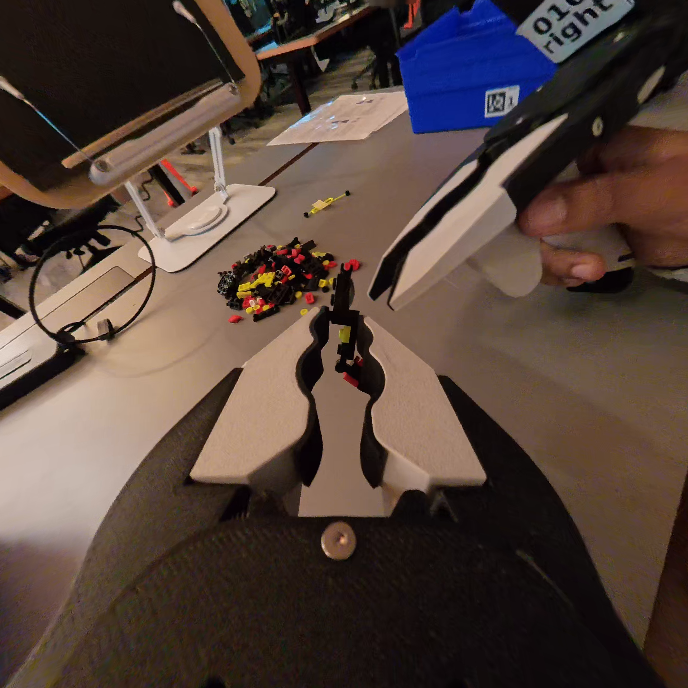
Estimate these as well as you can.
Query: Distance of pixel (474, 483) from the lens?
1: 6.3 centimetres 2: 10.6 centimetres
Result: 1
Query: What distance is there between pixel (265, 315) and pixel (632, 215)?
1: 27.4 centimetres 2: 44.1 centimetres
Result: 1
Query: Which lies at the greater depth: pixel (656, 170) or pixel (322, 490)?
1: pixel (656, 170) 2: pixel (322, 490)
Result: 2
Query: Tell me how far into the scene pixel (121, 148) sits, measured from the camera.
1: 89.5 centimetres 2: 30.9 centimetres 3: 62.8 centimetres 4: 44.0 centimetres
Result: 2
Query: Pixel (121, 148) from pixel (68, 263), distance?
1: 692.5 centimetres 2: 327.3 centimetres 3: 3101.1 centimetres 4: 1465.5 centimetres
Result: 2
